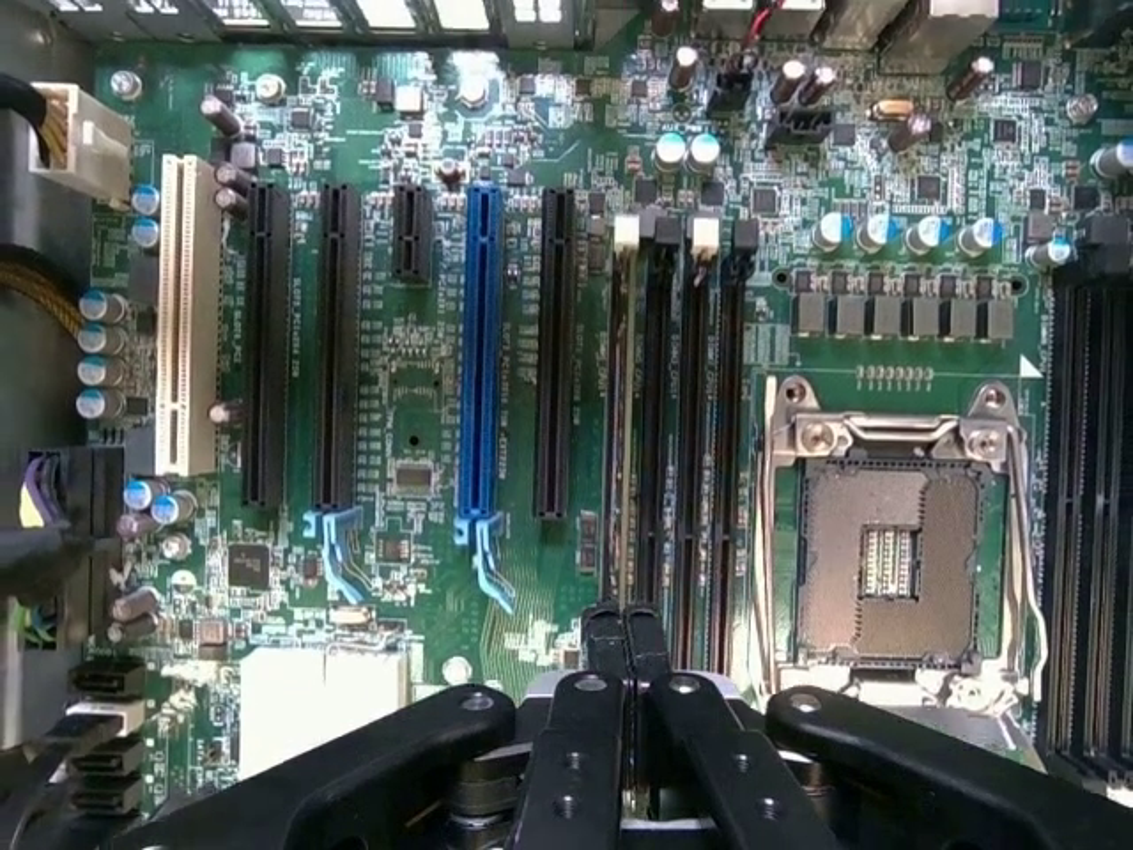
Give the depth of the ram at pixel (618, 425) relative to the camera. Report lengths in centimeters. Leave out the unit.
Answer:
19.7
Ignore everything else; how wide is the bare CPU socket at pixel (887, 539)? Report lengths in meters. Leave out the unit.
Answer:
0.049
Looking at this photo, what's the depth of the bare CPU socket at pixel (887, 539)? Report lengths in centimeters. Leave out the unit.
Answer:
19.6
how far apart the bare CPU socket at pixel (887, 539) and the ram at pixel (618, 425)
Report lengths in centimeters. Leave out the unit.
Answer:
8.3
